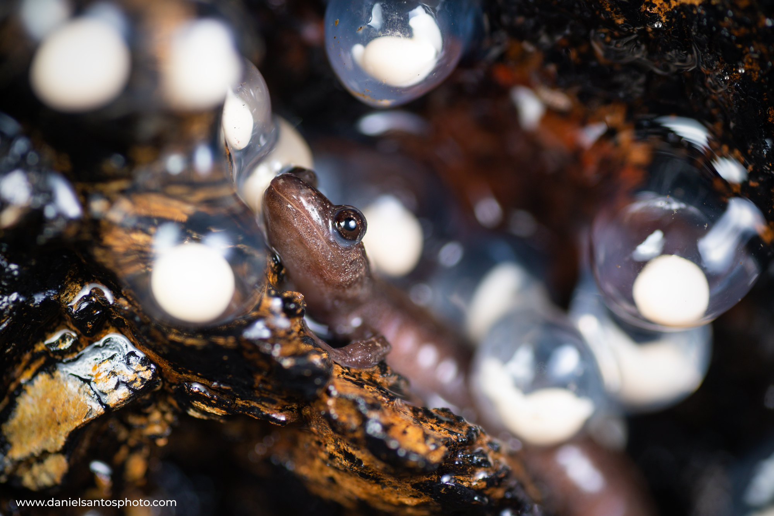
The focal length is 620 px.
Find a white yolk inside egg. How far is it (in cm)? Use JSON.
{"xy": [534, 407], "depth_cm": 3.3}
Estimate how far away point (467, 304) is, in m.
0.039
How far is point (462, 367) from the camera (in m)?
0.038
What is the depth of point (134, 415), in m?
0.030
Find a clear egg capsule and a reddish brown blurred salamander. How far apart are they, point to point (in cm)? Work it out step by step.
Clear egg capsule: at (675, 249), depth ≈ 2.9 cm
Reddish brown blurred salamander: at (360, 294), depth ≈ 3.2 cm
Offset across the image ≈ 1.5 cm
Depth offset = 3.2 − 2.9 = 0.3 cm
Straight-line distance = √(offset across the image² + depth offset²) = √(1.5² + 0.3²) = 1.5 cm
